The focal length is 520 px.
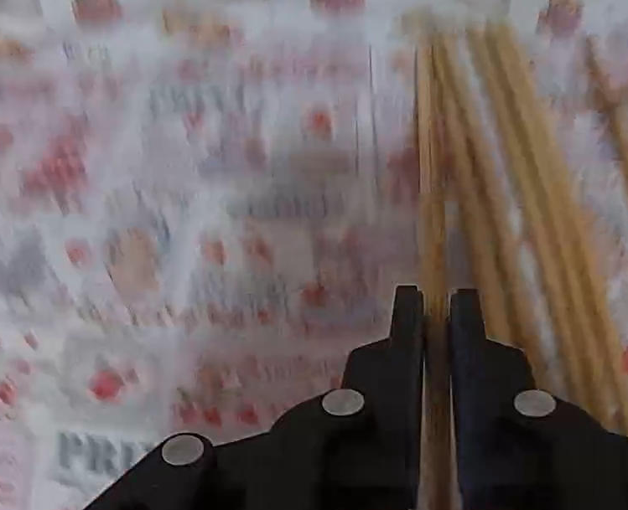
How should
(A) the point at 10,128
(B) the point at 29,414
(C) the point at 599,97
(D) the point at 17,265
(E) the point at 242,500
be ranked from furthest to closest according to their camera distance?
1. (A) the point at 10,128
2. (C) the point at 599,97
3. (D) the point at 17,265
4. (B) the point at 29,414
5. (E) the point at 242,500

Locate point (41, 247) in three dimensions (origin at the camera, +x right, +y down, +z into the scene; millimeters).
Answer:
(-116, 1, 196)

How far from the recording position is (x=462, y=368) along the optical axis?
91 mm

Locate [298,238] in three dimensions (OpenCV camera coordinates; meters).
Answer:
(-0.006, -0.006, 0.189)

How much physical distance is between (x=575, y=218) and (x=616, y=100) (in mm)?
88

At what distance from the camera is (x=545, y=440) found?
0.226 ft

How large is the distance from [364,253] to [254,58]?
5.36 inches

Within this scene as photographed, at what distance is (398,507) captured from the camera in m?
0.07

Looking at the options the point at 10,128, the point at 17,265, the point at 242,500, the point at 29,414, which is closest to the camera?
the point at 242,500

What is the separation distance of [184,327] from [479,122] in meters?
0.15

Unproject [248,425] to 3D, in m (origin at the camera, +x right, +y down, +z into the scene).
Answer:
(-0.021, 0.052, 0.150)

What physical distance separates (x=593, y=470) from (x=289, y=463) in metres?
0.04

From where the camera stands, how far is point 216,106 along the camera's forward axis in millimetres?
237

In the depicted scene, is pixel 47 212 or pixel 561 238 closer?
pixel 561 238

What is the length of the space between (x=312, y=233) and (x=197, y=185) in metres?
0.06

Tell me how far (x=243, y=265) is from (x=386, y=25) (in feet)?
0.53

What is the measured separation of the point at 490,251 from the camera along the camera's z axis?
172 millimetres

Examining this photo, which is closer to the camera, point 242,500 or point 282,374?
point 242,500

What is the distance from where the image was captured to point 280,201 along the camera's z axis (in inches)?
7.85

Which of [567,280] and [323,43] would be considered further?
[323,43]

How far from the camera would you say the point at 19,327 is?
0.575 ft

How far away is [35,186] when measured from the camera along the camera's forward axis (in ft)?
0.71

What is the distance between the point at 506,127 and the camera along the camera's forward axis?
203 mm
